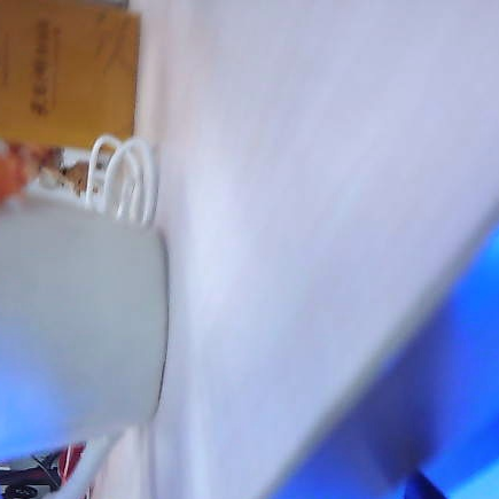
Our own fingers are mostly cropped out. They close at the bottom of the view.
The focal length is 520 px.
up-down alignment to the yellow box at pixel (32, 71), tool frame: up: 24 mm
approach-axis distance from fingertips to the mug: 54 mm
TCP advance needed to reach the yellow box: 248 mm
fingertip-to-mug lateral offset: left: 58 mm
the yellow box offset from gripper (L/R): left: 118 mm
